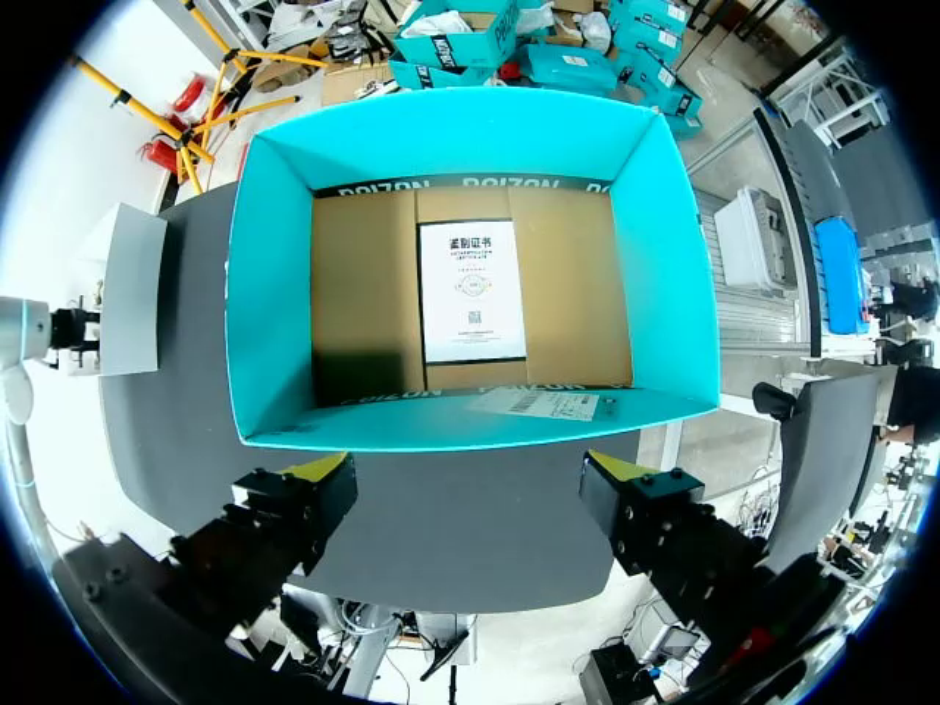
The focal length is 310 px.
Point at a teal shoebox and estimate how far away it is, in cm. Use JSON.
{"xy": [278, 294], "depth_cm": 26.8}
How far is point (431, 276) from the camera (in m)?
0.347
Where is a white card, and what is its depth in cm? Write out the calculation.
Position in the image: (470, 291)
Endpoints: (464, 221), (475, 362)
Apparent size = √((475 − 464)² + (362 − 221)²) = 141 px
True size ≈ 16.6 cm
Depth = focal length × true size ÷ apparent size = 310 × 16.6 ÷ 141 = 36.5 cm
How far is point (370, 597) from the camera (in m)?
0.353
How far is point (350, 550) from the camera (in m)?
0.350
